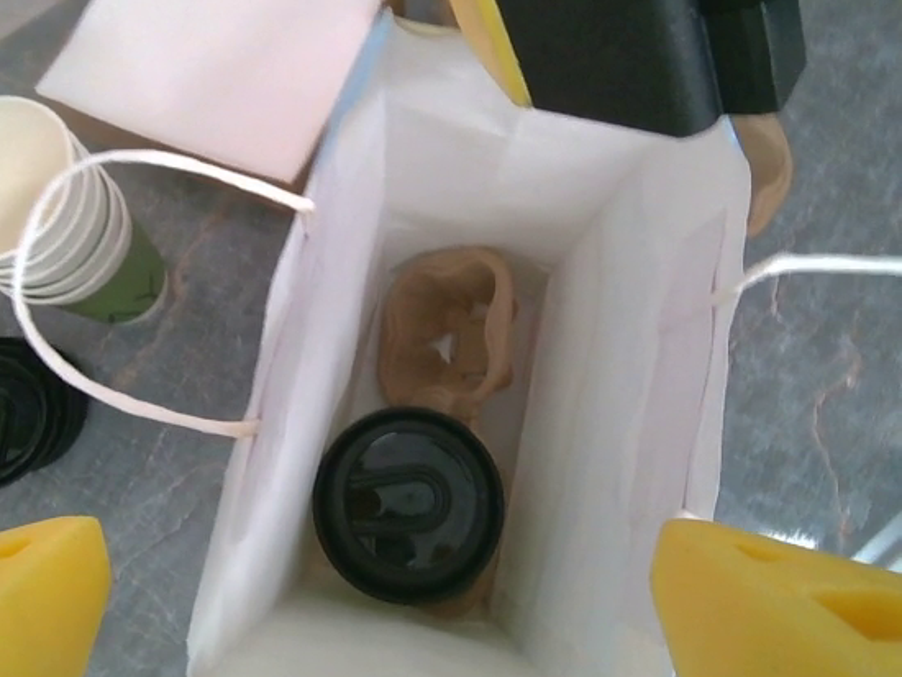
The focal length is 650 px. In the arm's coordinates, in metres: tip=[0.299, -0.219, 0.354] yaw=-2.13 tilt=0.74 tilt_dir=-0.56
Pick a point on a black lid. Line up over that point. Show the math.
Black lid: pixel (407, 500)
Going straight down, the gripper lands at: (383, 517)
Gap right in the picture ≈ 0.012 m
Gap up in the picture ≈ 0.007 m
Picture right, in the arm's axes = (cos(yaw), sin(yaw)) = (cos(-2.13), sin(-2.13)) = (-0.531, -0.848)
Picture up, in the arm's axes = (-sin(yaw), cos(yaw)) = (0.848, -0.531)
Move = gap right · picture right + gap up · picture up = 0.012 · (-0.531, -0.848) + 0.007 · (0.848, -0.531) = (0.000, -0.014) m
New position = tip + move = (0.299, -0.219) + (0.000, -0.014) = (0.299, -0.233) m
Length of the move = √(0.000² + (-0.014)²) = 0.014 m
Lined up before moving (within 0.02 m)? 0.014 < 0.02, so yes
